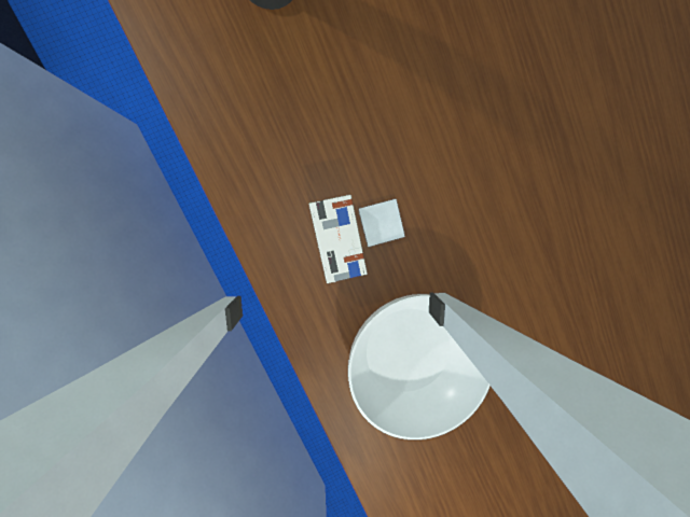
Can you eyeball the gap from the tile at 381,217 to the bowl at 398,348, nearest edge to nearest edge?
0.093m
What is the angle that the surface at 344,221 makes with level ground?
0°
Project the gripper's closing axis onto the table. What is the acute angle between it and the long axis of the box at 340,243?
79°
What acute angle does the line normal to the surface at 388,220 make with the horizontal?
90°
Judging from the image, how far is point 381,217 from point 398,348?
0.225m
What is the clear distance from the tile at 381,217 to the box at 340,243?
0.013m
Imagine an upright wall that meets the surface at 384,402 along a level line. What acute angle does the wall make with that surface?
40°
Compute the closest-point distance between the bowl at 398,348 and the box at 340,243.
0.053m
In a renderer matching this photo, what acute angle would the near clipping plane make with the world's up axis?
81°
